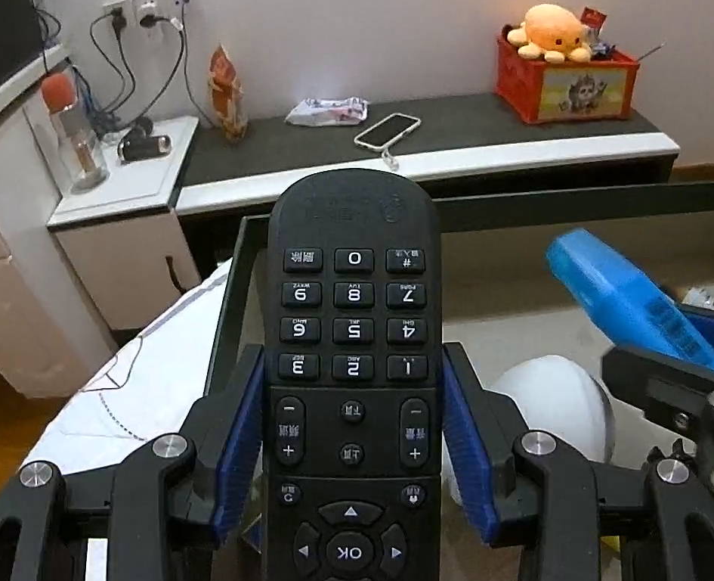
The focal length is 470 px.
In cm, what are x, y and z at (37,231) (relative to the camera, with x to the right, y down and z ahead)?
(-65.1, -10.3, 78.3)

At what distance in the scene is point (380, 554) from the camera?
9.4 cm

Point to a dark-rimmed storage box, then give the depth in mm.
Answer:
[587,197], 197 mm

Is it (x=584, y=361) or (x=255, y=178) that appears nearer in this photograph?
(x=584, y=361)

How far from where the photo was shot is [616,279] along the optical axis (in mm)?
131

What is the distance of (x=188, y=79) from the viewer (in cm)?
100.8

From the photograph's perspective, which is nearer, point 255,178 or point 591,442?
point 591,442

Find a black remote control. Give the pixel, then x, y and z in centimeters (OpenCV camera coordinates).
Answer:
[353, 420], at (-0.1, 2.9, 10.2)

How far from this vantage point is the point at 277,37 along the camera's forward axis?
38.22 inches

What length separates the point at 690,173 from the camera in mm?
1386

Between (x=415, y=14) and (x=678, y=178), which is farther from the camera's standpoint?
(x=678, y=178)

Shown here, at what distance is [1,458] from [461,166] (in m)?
1.320

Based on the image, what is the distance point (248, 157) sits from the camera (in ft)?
3.150

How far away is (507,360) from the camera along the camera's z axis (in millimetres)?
200

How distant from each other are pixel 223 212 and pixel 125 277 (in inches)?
11.39

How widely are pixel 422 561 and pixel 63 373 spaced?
1.115 meters

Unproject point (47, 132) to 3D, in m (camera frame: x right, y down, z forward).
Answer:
(-0.663, -0.318, 0.793)

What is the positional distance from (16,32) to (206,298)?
971 mm

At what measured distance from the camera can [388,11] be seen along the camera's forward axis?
957mm
